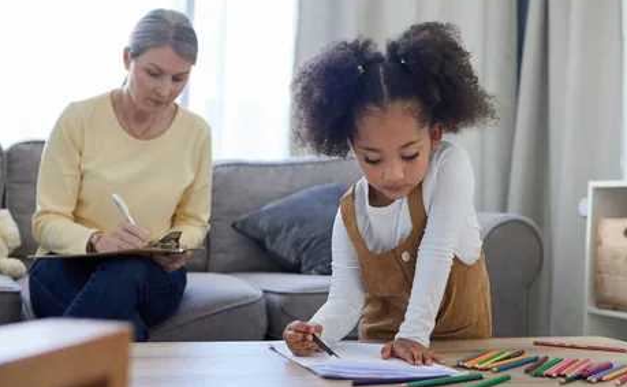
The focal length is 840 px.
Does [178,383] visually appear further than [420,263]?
No

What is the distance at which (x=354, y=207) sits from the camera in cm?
159

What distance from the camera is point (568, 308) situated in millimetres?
3123

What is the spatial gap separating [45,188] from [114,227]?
18 cm

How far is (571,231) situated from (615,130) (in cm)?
41

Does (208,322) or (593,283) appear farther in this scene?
(593,283)

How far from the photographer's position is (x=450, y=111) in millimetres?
1485

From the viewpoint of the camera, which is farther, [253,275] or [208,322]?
[253,275]

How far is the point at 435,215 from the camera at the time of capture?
4.83 feet

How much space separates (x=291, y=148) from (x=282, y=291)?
100 cm

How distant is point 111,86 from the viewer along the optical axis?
290 cm

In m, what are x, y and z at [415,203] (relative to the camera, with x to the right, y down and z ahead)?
(0.19, 0.02, 1.52)

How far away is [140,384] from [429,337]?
25.5 inches

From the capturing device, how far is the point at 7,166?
8.44 ft

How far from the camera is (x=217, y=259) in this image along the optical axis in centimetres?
269

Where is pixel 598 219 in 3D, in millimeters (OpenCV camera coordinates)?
(943, 86, 2737)

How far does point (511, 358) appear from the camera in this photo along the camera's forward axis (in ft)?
4.28

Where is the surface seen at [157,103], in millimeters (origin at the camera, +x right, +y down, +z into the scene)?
(-368, -213, 1997)

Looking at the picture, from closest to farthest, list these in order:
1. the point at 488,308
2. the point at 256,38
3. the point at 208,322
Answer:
the point at 488,308 → the point at 208,322 → the point at 256,38

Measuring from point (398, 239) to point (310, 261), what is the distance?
39.1 inches

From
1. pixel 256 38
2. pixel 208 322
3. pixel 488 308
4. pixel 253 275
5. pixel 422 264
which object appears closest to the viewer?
pixel 422 264

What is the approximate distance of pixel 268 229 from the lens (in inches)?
103

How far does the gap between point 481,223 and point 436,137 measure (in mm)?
988
